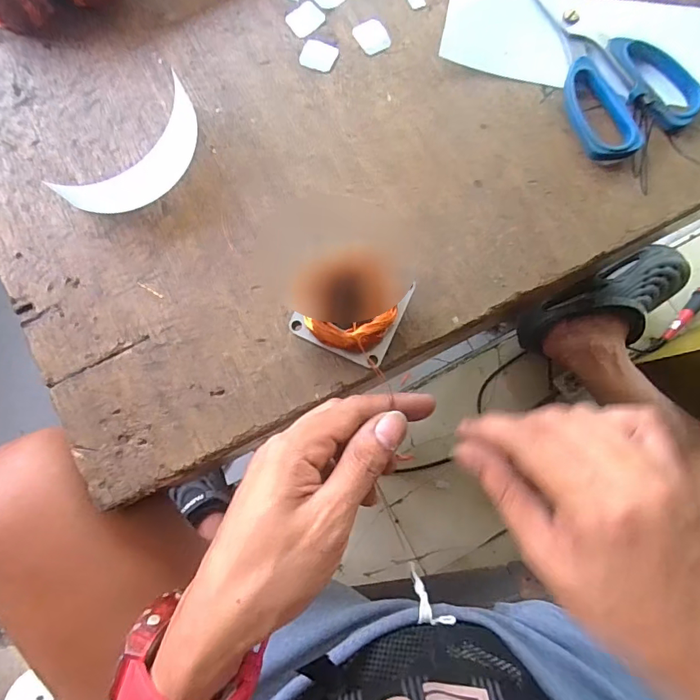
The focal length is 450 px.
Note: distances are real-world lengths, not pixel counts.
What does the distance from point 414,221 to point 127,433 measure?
233mm

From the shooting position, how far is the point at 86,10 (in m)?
0.329

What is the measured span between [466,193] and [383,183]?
2.24 inches

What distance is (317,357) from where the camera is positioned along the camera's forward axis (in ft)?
0.946

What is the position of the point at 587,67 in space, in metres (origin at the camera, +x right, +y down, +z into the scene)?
(0.164, -0.194, 0.307)

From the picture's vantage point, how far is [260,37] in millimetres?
328

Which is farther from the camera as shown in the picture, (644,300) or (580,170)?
(644,300)

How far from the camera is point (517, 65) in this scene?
1.054ft

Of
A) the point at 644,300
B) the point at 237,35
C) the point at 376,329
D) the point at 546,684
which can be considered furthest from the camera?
the point at 644,300

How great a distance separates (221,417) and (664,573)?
9.43 inches

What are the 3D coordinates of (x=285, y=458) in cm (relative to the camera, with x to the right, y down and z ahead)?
(-3.1, 5.3, 21.6)

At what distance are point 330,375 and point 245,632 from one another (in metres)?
0.145

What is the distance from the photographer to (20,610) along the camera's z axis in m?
0.273

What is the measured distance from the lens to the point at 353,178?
0.308m

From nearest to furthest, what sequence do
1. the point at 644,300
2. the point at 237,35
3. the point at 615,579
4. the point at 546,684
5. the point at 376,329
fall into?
the point at 615,579, the point at 376,329, the point at 237,35, the point at 546,684, the point at 644,300

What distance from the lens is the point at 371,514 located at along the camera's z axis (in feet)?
2.440

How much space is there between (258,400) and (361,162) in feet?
0.584

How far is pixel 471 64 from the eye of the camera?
12.68 inches

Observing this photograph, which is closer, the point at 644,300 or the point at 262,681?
the point at 262,681

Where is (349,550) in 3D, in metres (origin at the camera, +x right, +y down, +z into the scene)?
(0.000, 0.329, 0.732)

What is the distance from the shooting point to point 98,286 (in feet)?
0.980

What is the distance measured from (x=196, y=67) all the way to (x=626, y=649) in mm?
424
